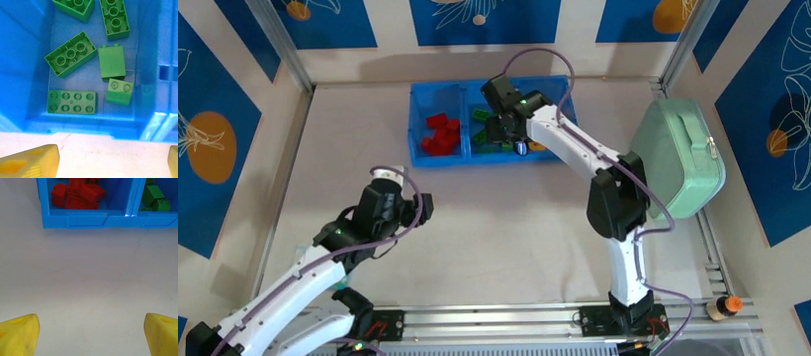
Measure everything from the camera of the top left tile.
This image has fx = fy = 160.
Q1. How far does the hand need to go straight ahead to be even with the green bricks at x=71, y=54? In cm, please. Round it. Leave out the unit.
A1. 16

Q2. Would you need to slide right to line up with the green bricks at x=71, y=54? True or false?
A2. false

